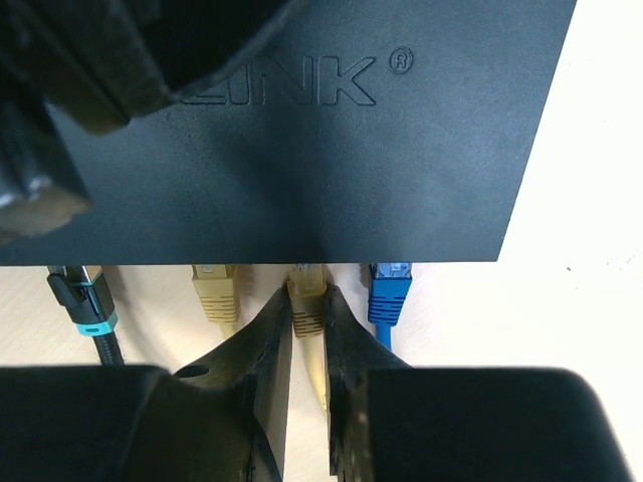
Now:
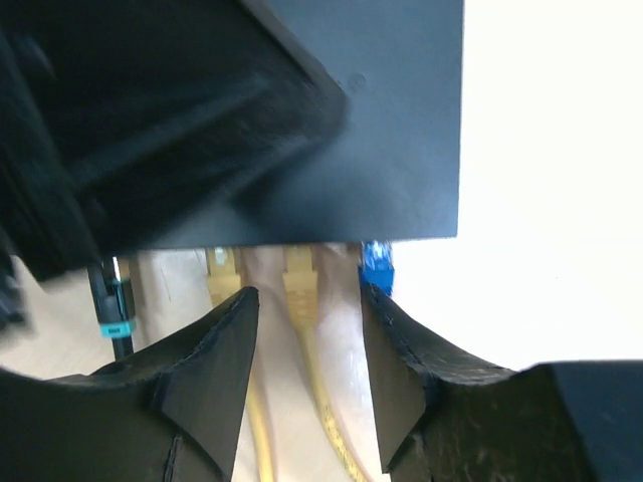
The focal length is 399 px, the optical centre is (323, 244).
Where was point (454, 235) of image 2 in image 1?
[494, 259]
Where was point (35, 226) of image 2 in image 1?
moved
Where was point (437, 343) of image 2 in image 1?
on the gripper
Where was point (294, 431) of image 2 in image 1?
hidden
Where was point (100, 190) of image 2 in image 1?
moved
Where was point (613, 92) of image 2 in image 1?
out of view
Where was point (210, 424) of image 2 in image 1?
on the gripper
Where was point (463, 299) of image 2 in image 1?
[476, 296]
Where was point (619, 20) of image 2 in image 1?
out of view
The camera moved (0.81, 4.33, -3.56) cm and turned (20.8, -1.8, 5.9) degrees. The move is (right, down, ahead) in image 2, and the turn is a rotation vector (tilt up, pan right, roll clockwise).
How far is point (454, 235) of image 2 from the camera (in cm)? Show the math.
Match in image 1: (494, 259)
Lens distortion: small
Without the rotation = (494, 259) rotated by (-20.8, 1.8, -5.9) degrees = (532, 393)
Disparity in y = 393 − 235 = 158 px
Pixels from centre = 393 − 244 = 149 px
Depth = (focal length × move down − pixels from centre × move ahead) ÷ disparity = (399 × 4.33 − 149 × (-3.56)) ÷ 158 = (1727.67 − (-530.44)) ÷ 158 = 2258.11 ÷ 158 = 14.3 cm
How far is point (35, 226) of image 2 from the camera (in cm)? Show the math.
Match in image 1: it moved, so can't triangulate
Estimated depth ≈ 6.3 cm
